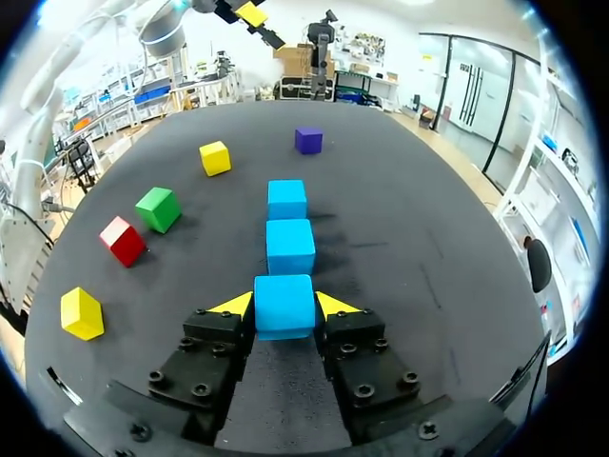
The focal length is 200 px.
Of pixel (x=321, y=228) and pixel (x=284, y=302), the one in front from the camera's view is pixel (x=284, y=302).
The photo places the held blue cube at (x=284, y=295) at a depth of 9 cm.
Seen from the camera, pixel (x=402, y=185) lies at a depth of 23 cm.
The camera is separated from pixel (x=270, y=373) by 9 cm.
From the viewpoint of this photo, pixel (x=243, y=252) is 16 cm away.
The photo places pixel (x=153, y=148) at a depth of 31 cm.
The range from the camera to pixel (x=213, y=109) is 46 cm.
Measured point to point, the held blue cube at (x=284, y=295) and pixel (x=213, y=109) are 54 cm apart.
